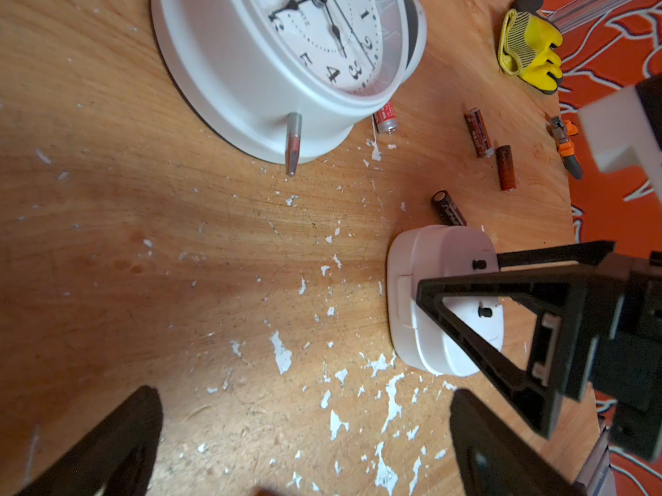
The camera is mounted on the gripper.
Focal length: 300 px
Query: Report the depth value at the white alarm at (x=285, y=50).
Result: About 103 millimeters
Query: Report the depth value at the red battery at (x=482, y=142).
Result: About 310 millimeters
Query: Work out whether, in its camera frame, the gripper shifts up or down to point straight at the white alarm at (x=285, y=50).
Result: Up
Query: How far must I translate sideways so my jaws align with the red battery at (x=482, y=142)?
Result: 177 millimeters to the right
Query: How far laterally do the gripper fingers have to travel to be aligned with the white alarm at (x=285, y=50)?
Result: 9 millimeters to the left
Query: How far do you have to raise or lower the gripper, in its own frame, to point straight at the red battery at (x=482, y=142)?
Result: 26 millimeters up
